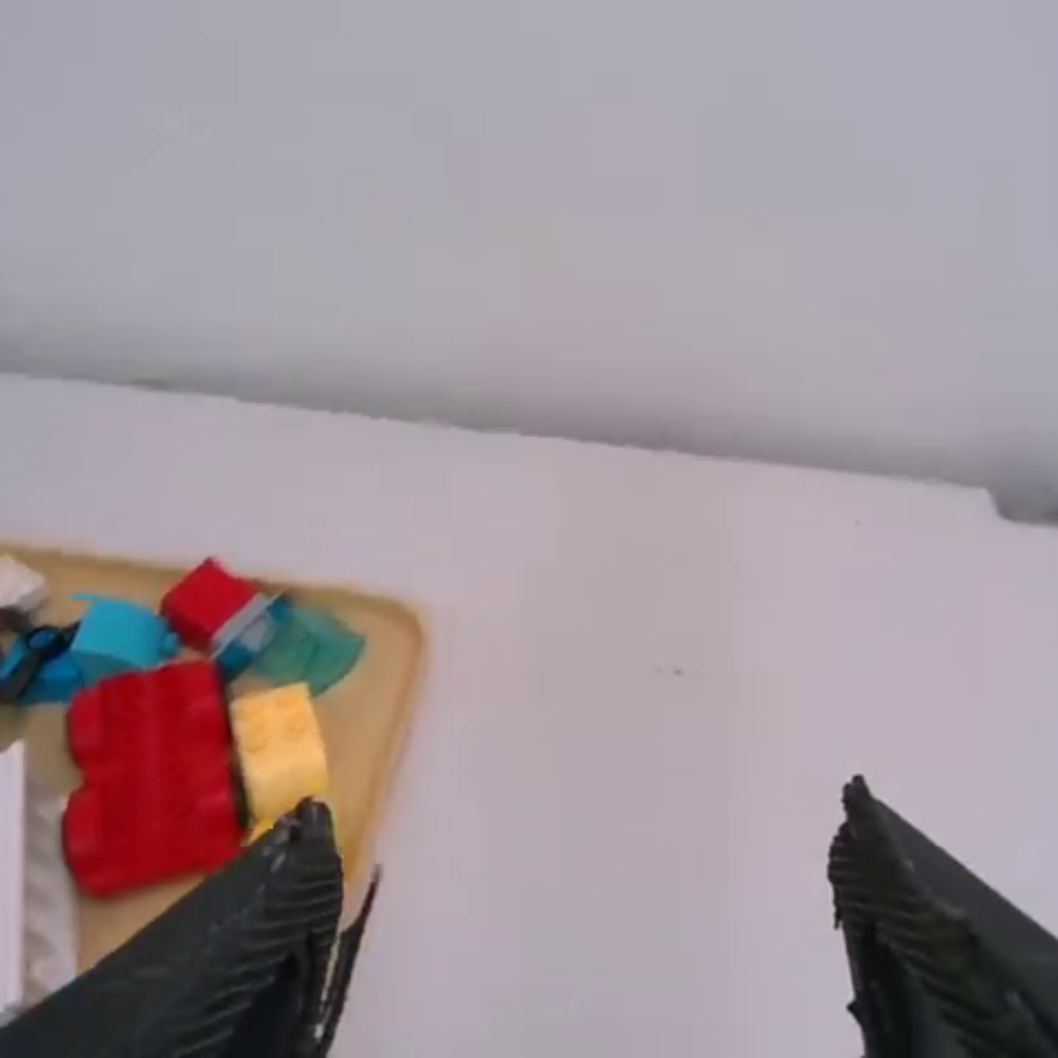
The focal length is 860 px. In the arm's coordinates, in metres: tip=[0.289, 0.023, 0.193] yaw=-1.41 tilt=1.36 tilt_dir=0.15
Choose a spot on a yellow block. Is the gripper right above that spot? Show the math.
Yellow block: at (278, 750)
Going straight down, the gripper lands: below the image
Gap right in the image ≈ -0.109 m
Gap up in the image ≈ 0.165 m
Image right, in the arm's axes = (cos(yaw), sin(yaw)) = (cos(-1.41), sin(-1.41)) = (0.160, -0.987)
Image up, in the arm's axes = (-sin(yaw), cos(yaw)) = (0.987, 0.160)
Move = gap right × image right + gap up × image up = -0.109 × (0.160, -0.987) + 0.165 × (0.987, 0.160) = (0.145, 0.134) m
Goal = tip + move = (0.289, 0.023) + (0.145, 0.134) = (0.434, 0.157) m
Length of the move = √(0.145² + 0.134²) = 0.197 m
Lined up (within 0.02 m)? 0.197 ≥ 0.02, so no
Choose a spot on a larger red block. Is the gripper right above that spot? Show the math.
Larger red block: at (157, 772)
Going straight down, the gripper lands: below the image
Gap right in the image ≈ -0.152 m
Gap up in the image ≈ 0.150 m
Image right, in the arm's axes = (cos(yaw), sin(yaw)) = (cos(-1.41), sin(-1.41)) = (0.160, -0.987)
Image up, in the arm's axes = (-sin(yaw), cos(yaw)) = (0.987, 0.160)
Move = gap right × image right + gap up × image up = -0.152 × (0.160, -0.987) + 0.150 × (0.987, 0.160) = (0.124, 0.174) m
Goal = tip + move = (0.289, 0.023) + (0.124, 0.174) = (0.413, 0.197) m
Length of the move = √(0.124² + 0.174²) = 0.214 m
Lined up (within 0.02 m)? 0.214 ≥ 0.02, so no
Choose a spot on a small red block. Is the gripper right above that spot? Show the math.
Small red block: at (206, 600)
Going straight down, the gripper lands: below the image
Gap right in the image ≈ -0.160 m
Gap up in the image ≈ 0.237 m
Image right, in the arm's axes = (cos(yaw), sin(yaw)) = (cos(-1.41), sin(-1.41)) = (0.160, -0.987)
Image up, in the arm's axes = (-sin(yaw), cos(yaw)) = (0.987, 0.160)
Move = gap right × image right + gap up × image up = -0.160 × (0.160, -0.987) + 0.237 × (0.987, 0.160) = (0.208, 0.196) m
Goal = tip + move = (0.289, 0.023) + (0.208, 0.196) = (0.497, 0.219) m
Length of the move = √(0.208² + 0.196²) = 0.286 m
Lined up (within 0.02 m)? 0.286 ≥ 0.02, so no
